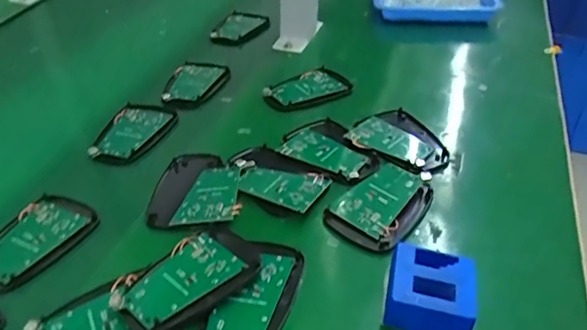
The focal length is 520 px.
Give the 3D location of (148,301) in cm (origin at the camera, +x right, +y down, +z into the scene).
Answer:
(-9.6, 9.1, 34.6)

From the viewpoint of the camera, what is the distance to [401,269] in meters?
0.34

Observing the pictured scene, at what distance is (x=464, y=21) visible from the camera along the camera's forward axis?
0.73 meters

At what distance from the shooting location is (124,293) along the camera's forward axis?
35.5 centimetres

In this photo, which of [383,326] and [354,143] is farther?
[354,143]

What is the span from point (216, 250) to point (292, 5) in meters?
0.39

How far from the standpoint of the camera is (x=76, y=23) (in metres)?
0.84

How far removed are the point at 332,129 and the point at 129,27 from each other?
43.8 cm

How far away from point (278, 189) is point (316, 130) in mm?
96

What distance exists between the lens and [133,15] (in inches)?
30.81

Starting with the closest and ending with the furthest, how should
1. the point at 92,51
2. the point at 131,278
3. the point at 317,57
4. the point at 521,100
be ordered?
the point at 131,278 → the point at 521,100 → the point at 317,57 → the point at 92,51

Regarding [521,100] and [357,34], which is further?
[357,34]

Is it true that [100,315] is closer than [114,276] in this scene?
Yes

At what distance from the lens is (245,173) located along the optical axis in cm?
46.1

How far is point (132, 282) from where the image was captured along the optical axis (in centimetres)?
37.2

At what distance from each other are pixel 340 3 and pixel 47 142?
579 mm

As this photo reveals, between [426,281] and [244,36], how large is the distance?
0.48 m

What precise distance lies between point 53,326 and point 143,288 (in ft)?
0.20

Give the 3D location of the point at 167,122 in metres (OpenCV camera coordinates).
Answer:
(-0.131, -0.044, 0.540)

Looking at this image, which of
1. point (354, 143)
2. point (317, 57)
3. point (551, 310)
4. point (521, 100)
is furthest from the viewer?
point (317, 57)

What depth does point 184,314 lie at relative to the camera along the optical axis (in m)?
0.34

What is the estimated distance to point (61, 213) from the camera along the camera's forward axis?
434 millimetres

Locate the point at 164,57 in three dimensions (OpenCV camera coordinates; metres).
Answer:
(-0.195, -0.162, 0.781)
